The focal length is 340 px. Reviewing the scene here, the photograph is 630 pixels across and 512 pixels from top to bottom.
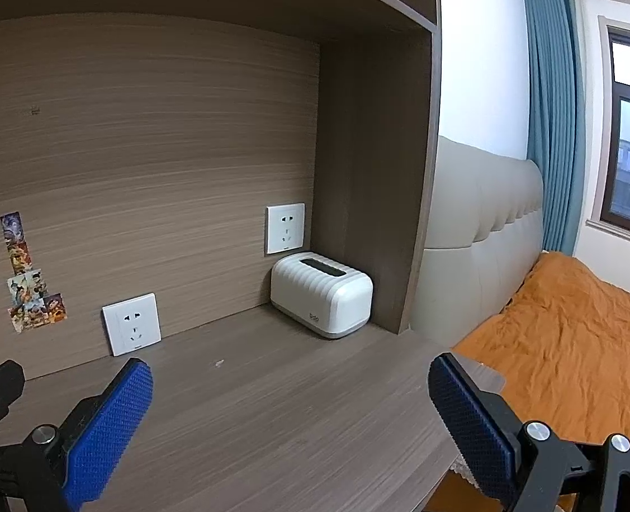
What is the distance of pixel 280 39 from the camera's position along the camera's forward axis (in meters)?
0.498

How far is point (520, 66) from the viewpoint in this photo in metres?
1.626

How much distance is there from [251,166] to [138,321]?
30.4 cm

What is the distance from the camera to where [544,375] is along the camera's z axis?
83.3 cm

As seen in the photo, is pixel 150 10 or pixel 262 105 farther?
pixel 262 105

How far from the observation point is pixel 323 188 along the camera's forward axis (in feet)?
2.089

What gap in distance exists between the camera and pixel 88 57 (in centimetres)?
30.6

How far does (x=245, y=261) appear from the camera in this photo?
0.589 meters

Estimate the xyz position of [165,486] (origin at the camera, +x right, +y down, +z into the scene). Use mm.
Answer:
(-146, 231, 263)

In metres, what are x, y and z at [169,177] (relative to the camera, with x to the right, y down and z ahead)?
(-0.204, -0.113, 0.445)

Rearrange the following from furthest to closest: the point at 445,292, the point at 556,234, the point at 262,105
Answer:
the point at 556,234, the point at 445,292, the point at 262,105

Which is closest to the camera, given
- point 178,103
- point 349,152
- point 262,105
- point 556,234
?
point 178,103

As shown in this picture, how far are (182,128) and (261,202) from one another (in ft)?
0.626

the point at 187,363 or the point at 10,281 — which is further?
the point at 187,363

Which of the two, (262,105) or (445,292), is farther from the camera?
(445,292)

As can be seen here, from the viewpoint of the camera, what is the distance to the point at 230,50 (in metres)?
0.443

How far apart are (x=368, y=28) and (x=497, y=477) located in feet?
1.818

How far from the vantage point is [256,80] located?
1.620 feet

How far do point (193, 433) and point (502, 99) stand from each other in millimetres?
1928

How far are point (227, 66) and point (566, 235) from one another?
7.541ft

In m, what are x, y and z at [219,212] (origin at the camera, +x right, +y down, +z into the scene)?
(-0.150, -0.070, 0.524)

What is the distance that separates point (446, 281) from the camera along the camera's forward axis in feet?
2.554

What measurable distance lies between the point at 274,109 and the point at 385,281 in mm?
346
